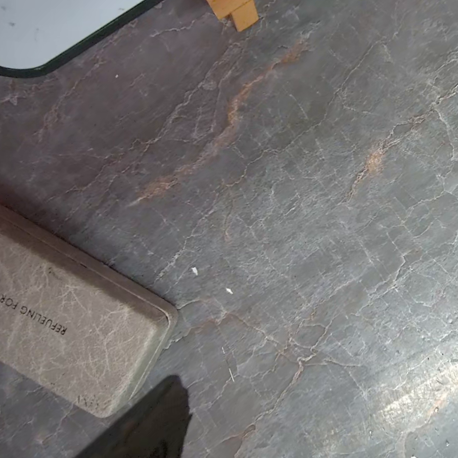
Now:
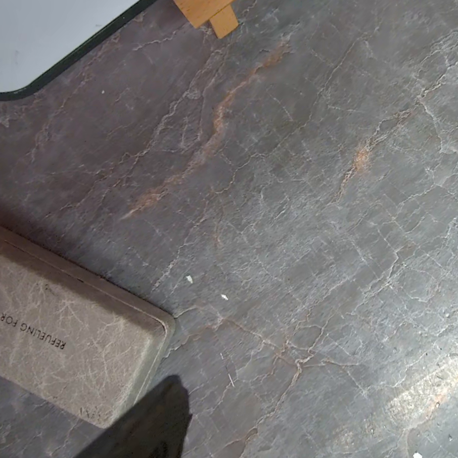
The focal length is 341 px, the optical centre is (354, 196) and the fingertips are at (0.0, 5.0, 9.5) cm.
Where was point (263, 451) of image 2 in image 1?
[260, 448]
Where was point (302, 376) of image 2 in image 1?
[303, 374]
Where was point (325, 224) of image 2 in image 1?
[334, 224]
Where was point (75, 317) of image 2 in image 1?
[78, 303]
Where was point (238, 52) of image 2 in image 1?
[257, 46]
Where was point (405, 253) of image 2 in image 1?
[412, 257]
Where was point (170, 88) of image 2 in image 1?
[185, 77]
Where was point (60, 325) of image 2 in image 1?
[62, 310]
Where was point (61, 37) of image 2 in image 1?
[83, 17]
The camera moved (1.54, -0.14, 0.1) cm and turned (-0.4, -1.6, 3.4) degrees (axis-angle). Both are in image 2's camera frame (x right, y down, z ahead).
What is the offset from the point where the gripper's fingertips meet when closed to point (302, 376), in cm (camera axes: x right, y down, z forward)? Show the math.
In image 1: (303, 374)
Lens distortion: small
Corrected for the turn = (303, 374) rotated by (0.4, 1.6, -3.4) degrees = (323, 373)
Shift in x = 323 - 302 = 21 px
Pixels from centre = 323 - 354 = -31 px
Depth = (focal length × move right - pixels from centre × move ahead) / shift = (341 × 1.54 - (-31) × 0.1) / 21 = (525.14 - (-3.1)) / 21 = 528.24 / 21 = 25.2 cm
Right of the camera ≈ -3.8 cm
Down from the camera ≈ 12.4 cm
From the fingertips = (right, down, depth) - fingertips = (-3.8, 12.4, 25.2) - (0.0, 5.0, 9.5) = (-3.8, 7.4, 15.7) cm
If I closed now, would that point be between the fingertips? no
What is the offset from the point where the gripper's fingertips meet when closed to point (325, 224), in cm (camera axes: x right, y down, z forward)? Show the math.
In image 1: (334, 224)
Lens distortion: small
Corrected for the turn = (334, 224) rotated by (0.4, 1.6, -3.4) degrees = (345, 222)
Shift in x = 345 - 325 = 20 px
Pixels from centre = 345 - 354 = -9 px
Depth = (focal length × move right - pixels from centre × move ahead) / shift = (341 × 1.54 - (-9) × 0.1) / 20 = (525.14 - (-0.9)) / 20 = 526.04 / 20 = 26.3 cm
Right of the camera ≈ -2.3 cm
Down from the camera ≈ 2.0 cm
From the fingertips = (right, down, depth) - fingertips = (-2.3, 2.0, 26.3) - (0.0, 5.0, 9.5) = (-2.3, -3.0, 16.8) cm
If I closed now, would that point be between the fingertips? no
